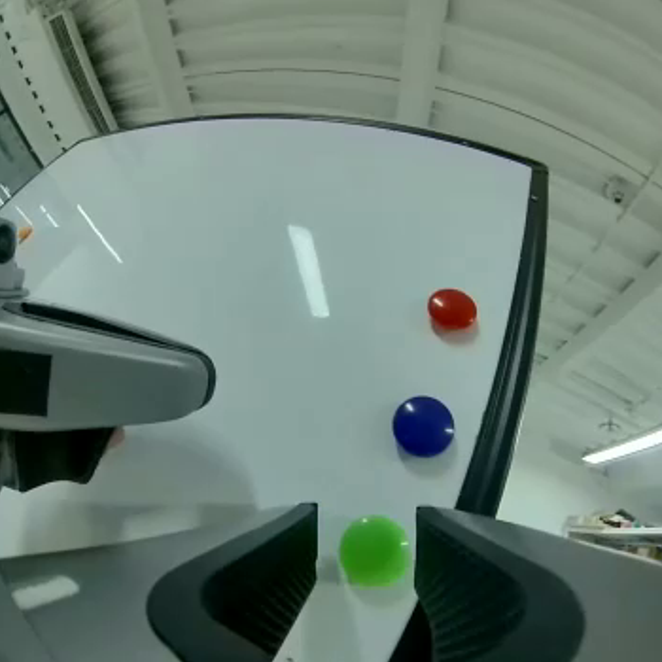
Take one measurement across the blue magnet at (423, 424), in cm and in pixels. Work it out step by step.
Real size ≈ 2.9 cm
Opposite edges: (423, 396), (423, 456)
Apparent size = 456 − 396 = 60 px
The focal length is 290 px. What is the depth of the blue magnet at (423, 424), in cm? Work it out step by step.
Depth = focal length × real size / apparent size = 290 × 2.9 / 60 = 14.0 cm
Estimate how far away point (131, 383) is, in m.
0.082
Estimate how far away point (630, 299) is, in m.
1.323
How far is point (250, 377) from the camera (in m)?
0.139
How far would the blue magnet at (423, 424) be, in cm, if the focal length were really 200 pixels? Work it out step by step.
Depth = focal length × real size / apparent size = 200 × 2.9 / 60 = 9.7 cm
